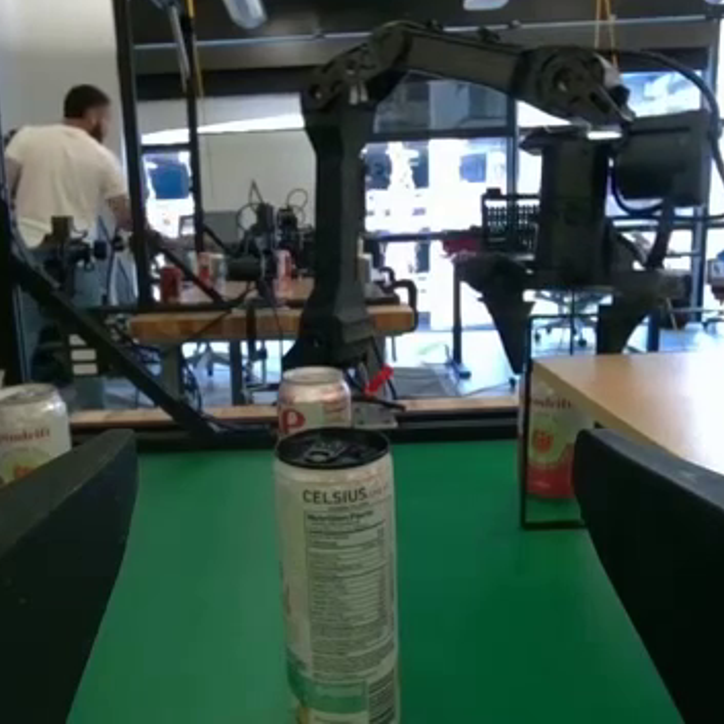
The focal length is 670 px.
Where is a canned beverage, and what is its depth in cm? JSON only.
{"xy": [333, 460], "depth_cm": 27.8}
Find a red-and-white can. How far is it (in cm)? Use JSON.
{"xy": [314, 405], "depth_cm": 56.1}
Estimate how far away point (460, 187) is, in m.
3.948
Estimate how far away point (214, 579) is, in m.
0.538
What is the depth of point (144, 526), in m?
0.641
